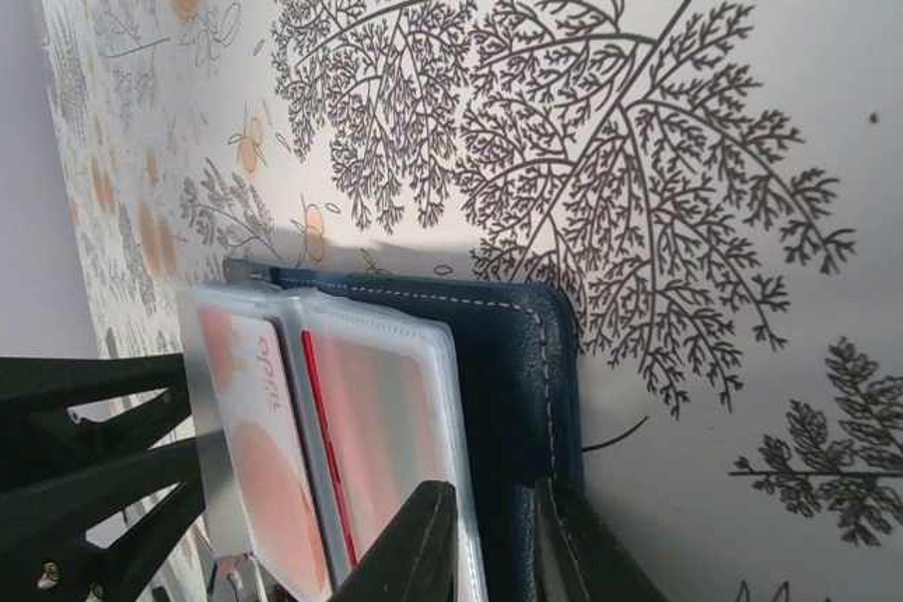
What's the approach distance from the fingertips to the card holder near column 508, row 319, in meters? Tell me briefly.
Something like 0.013 m.
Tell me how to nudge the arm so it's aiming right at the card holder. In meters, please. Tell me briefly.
Jog 0.000 m right and 0.027 m up.
